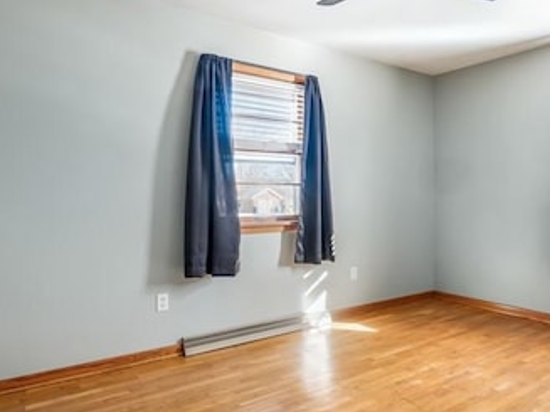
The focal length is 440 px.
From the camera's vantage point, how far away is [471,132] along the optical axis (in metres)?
4.35

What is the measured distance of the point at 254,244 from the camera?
381 centimetres

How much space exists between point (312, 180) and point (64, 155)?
5.85ft

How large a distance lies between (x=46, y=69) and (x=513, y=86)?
3.76 m

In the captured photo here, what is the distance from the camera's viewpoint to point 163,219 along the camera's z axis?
347 centimetres

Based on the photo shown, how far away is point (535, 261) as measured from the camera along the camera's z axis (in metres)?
3.70

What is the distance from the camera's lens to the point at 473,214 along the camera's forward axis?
4.34 meters

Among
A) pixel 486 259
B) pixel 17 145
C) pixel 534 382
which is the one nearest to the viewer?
pixel 534 382

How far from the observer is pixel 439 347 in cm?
317

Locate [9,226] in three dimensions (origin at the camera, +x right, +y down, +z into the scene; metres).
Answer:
(-1.51, 0.12, 3.06)

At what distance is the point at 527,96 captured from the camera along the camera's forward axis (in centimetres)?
378

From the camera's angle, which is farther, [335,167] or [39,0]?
[335,167]

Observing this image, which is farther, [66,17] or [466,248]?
[466,248]

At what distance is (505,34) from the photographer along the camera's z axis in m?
3.43

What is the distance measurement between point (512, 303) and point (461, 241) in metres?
0.85

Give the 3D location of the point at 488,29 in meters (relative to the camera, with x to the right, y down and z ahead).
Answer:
(1.76, -1.46, 3.35)

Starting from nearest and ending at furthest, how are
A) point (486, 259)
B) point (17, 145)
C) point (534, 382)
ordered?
point (534, 382), point (17, 145), point (486, 259)

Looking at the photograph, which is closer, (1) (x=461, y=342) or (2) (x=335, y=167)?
(1) (x=461, y=342)

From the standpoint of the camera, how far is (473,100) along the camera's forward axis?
433 centimetres

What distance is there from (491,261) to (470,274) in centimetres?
33

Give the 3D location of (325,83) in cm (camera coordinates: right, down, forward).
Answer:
(51, -114, 413)

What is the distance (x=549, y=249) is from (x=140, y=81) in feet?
11.9

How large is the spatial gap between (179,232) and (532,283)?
3.13 m
